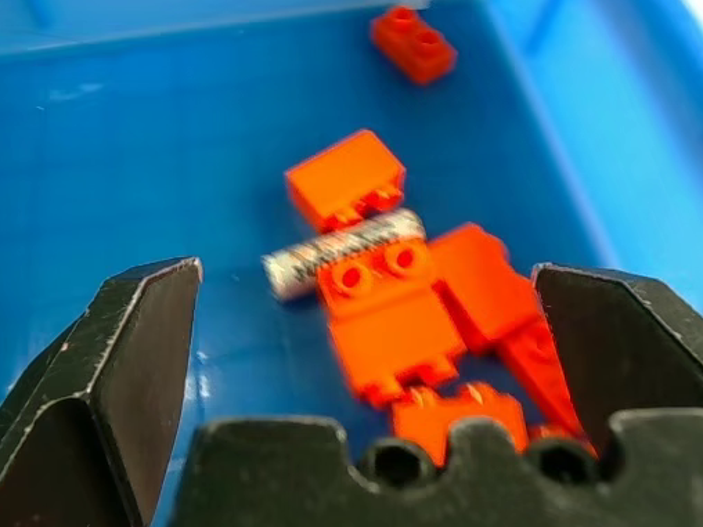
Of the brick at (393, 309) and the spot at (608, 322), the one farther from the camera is the brick at (393, 309).
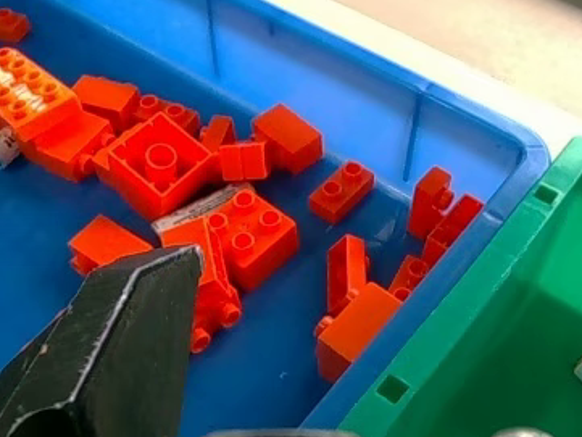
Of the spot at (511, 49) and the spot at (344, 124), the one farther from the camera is the spot at (511, 49).
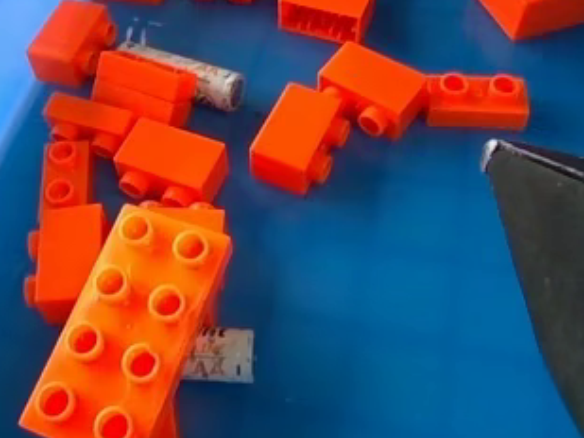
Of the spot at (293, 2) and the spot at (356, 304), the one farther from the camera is the spot at (293, 2).
